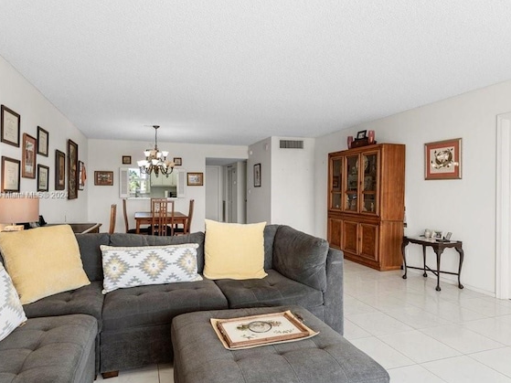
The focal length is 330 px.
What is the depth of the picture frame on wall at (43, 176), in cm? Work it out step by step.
Opposite edges: (43, 164), (42, 192)
Physical span ≈ 31.0 cm
Apparent span = √((43 - 42)² + (192 - 164)²) = 28 px
Distance = focal length × physical span / apparent span = 330 × 31.0 / 28 = 365.4 cm
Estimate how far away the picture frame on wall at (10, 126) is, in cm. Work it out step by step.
Opposite edges: (10, 108), (10, 145)
Physical span ≈ 32.0 cm
Apparent span = 145 - 108 = 37 px
Distance = focal length × physical span / apparent span = 330 × 32.0 / 37 = 285.4 cm
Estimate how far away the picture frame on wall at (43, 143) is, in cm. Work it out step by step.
Opposite edges: (42, 128), (42, 156)
Physical span ≈ 32.2 cm
Apparent span = 156 - 128 = 28 px
Distance = focal length × physical span / apparent span = 330 × 32.2 / 28 = 379.5 cm
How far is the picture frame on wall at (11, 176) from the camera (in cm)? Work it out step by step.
Opposite edges: (10, 157), (10, 192)
Physical span ≈ 30.4 cm
Apparent span = 192 - 157 = 35 px
Distance = focal length × physical span / apparent span = 330 × 30.4 / 35 = 286.6 cm
